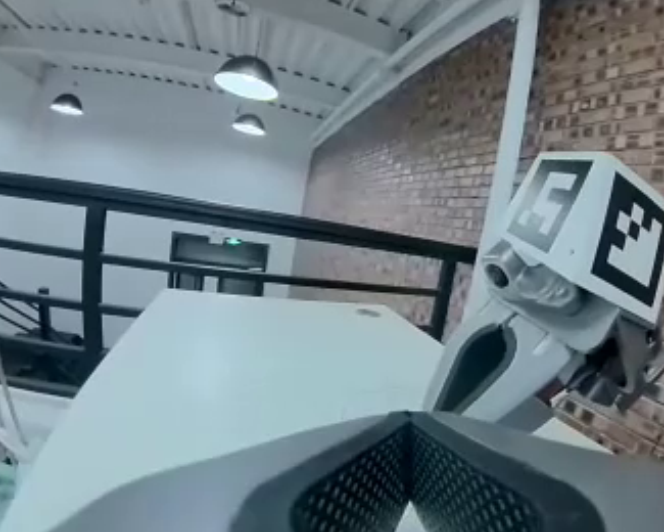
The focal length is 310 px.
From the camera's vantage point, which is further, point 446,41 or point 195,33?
point 195,33

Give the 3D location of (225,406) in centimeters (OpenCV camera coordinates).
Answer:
(-12.3, 15.4, 33.6)

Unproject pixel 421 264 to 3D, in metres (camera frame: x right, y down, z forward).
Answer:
(0.581, -0.007, 1.958)

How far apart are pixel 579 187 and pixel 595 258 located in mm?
36

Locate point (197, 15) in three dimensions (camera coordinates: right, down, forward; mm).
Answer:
(-1708, -2827, 3013)

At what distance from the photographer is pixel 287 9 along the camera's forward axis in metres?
2.337

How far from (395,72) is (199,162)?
4.040m

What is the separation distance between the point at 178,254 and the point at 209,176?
174.1 cm

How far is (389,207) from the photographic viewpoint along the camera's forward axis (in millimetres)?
2498

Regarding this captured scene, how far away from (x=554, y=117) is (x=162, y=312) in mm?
1509

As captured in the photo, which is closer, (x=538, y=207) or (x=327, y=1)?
(x=538, y=207)

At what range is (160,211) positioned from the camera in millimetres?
1034

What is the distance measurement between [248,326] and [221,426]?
1.034ft

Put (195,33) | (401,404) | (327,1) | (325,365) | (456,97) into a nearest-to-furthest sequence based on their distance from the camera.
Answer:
(401,404), (325,365), (456,97), (327,1), (195,33)

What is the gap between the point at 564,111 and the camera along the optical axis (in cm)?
96.4

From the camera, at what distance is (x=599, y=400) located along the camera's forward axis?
133mm

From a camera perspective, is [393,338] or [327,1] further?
[327,1]

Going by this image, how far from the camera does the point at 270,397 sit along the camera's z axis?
0.366 m

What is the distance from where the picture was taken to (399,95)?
261.6 cm

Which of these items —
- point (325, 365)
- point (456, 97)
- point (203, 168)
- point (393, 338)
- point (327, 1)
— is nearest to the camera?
point (325, 365)

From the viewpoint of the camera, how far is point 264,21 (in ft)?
9.878

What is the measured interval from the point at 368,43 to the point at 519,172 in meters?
2.246

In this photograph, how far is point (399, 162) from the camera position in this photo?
2416mm
